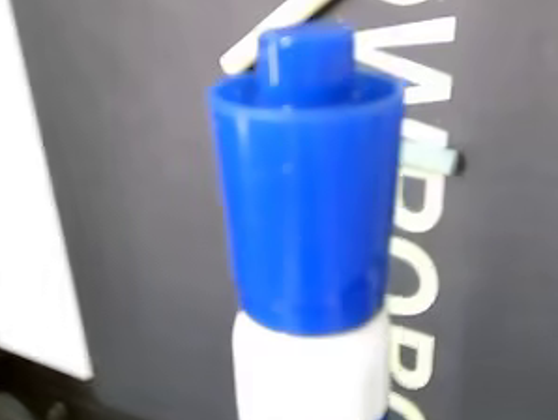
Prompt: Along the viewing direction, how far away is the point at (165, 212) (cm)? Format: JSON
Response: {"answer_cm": 32.6}

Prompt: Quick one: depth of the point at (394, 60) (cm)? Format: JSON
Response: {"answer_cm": 23.4}

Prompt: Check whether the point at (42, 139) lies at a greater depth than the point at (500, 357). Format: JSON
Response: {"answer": true}

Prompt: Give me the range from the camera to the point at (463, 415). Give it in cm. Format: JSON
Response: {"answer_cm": 28.8}

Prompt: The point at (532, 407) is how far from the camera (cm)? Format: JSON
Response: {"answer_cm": 26.8}

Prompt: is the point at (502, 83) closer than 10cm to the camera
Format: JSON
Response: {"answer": false}

